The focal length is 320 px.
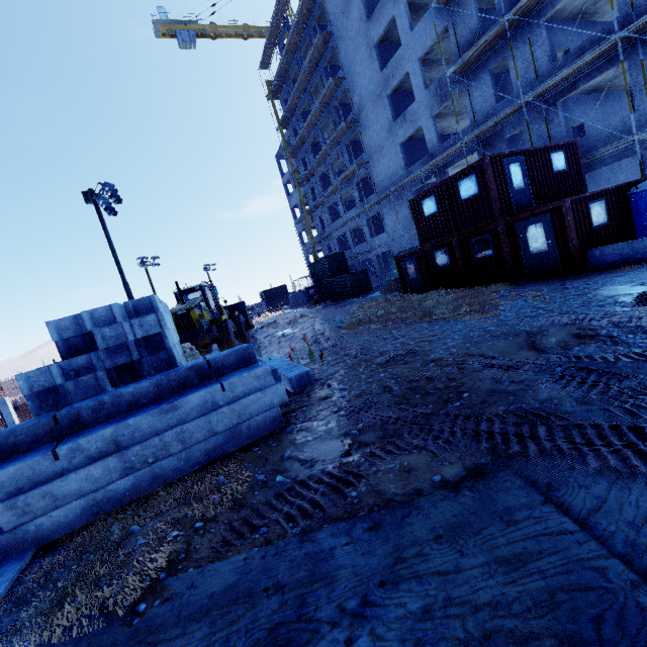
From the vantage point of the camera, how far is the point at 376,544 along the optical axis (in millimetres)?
2693

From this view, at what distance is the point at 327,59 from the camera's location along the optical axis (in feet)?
107

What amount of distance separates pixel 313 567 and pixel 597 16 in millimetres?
29525

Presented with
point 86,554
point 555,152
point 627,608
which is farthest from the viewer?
point 555,152

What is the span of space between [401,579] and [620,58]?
20009mm

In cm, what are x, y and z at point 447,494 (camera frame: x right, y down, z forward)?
(115, 160, 301)

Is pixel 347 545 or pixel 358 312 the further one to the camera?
pixel 358 312

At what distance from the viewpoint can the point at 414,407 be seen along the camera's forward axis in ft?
17.6

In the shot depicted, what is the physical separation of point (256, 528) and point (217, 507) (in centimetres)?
79

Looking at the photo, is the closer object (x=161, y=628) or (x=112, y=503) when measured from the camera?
(x=161, y=628)

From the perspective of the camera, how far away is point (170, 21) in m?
49.8

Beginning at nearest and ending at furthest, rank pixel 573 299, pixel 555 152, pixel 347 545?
pixel 347 545 → pixel 573 299 → pixel 555 152

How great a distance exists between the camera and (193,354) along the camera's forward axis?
506 inches

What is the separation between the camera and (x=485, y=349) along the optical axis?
6773mm

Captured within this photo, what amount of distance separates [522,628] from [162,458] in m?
4.77

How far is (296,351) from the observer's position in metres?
13.0

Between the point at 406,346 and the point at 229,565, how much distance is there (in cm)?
672

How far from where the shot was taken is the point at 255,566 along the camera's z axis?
2.83 metres

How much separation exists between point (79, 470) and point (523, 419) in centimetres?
590

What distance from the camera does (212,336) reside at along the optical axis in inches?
624

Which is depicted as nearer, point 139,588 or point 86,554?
point 139,588

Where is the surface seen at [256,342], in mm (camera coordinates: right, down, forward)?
(-4267, 1187, 20531)

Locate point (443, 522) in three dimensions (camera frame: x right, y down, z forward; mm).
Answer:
(1008, 1671, 2721)
